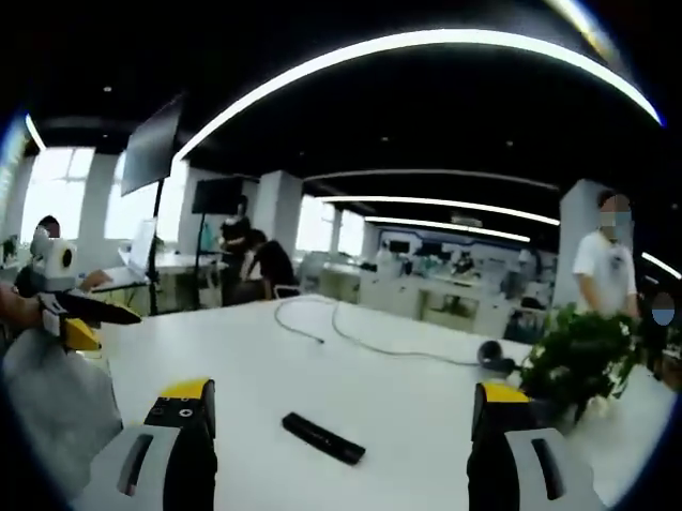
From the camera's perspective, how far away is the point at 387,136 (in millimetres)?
2571

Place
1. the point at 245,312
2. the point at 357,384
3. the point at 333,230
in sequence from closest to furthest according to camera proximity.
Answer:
the point at 357,384 → the point at 245,312 → the point at 333,230

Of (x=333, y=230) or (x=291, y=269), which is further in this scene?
(x=333, y=230)

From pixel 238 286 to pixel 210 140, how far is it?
8.277ft

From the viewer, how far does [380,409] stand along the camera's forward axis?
0.377 meters

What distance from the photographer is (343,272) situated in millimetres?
3256

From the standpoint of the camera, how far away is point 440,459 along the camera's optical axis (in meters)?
0.228

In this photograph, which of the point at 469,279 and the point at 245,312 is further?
the point at 469,279

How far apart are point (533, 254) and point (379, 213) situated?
4267 millimetres

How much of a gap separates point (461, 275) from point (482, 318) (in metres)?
3.053

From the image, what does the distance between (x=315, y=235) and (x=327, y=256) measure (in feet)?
7.812

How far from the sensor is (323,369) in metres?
0.528

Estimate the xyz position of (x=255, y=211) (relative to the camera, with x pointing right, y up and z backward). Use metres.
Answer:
(-1.699, 0.898, -4.240)

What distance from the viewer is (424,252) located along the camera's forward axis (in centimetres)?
537.2

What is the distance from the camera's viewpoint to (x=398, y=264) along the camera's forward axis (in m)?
3.139

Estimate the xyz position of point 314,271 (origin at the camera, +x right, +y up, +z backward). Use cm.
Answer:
(-35.4, -21.2, -297.9)

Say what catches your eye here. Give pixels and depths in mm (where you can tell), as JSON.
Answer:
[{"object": "black remote control", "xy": [323, 438], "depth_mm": 268}, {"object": "white table", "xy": [395, 394], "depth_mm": 435}, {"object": "dark cable", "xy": [352, 340]}, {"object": "green-leaved plant", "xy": [577, 357]}]

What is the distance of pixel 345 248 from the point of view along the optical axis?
5.963m
